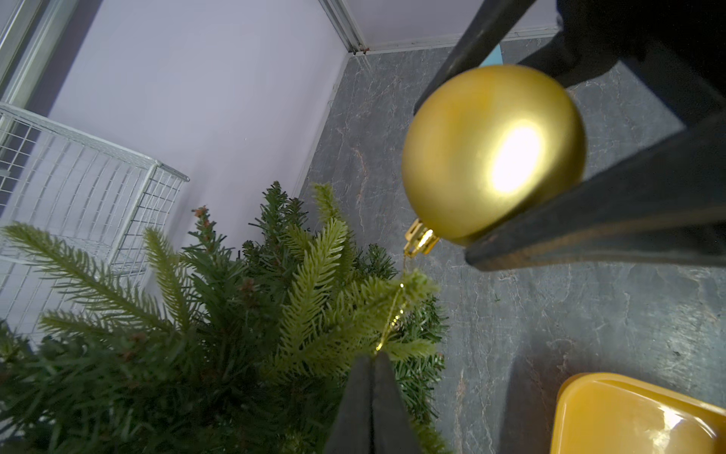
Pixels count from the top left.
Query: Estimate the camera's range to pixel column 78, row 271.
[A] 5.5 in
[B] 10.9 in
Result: [A]
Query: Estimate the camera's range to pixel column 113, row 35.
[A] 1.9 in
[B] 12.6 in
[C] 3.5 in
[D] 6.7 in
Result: [B]
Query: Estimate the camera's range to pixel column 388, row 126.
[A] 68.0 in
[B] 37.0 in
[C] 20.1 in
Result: [C]
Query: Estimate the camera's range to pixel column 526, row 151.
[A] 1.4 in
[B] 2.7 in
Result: [B]
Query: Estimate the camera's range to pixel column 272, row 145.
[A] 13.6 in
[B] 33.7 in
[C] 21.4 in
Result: [C]
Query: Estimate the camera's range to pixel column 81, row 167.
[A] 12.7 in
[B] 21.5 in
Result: [A]
